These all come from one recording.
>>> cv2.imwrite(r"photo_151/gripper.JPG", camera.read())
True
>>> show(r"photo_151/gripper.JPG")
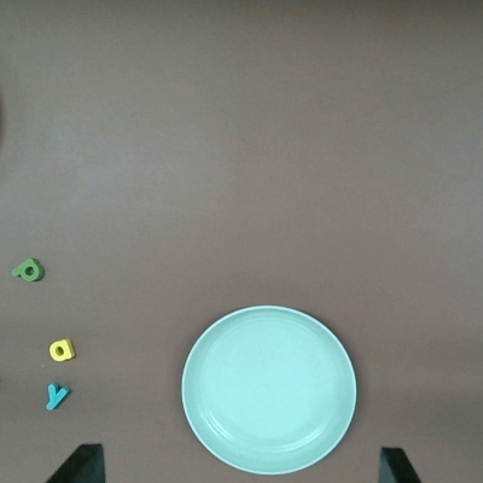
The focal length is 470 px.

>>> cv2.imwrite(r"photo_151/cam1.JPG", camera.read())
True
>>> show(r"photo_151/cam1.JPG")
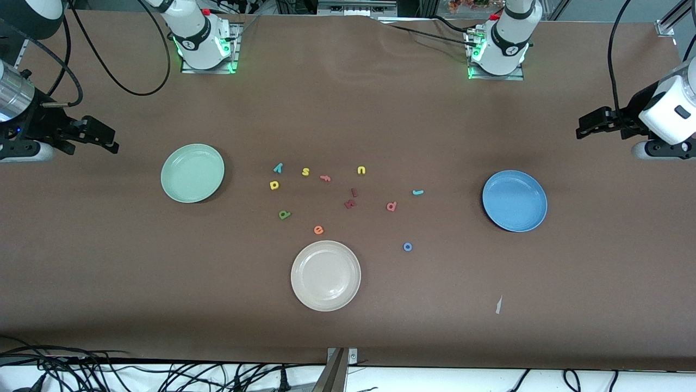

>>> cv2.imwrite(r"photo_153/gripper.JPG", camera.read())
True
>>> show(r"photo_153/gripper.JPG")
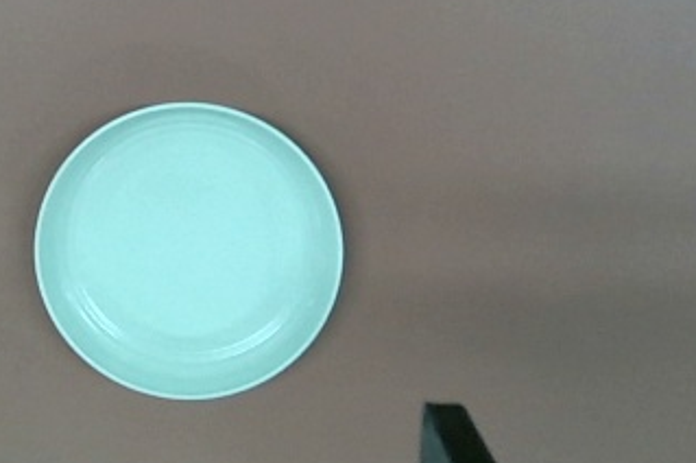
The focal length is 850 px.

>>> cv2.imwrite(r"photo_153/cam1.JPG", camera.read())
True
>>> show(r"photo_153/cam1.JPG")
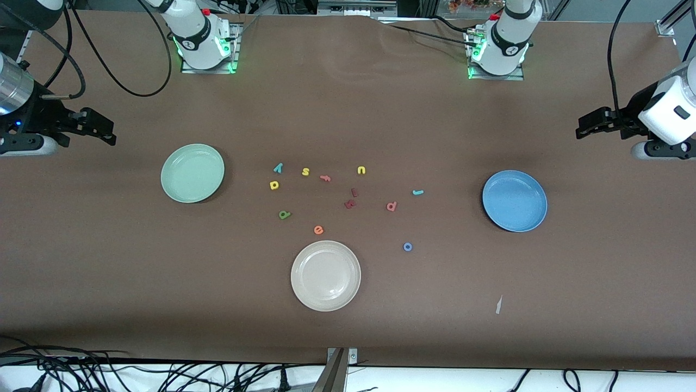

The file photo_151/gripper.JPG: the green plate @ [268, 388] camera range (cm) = 55.0
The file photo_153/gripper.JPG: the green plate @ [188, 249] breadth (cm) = 20.0
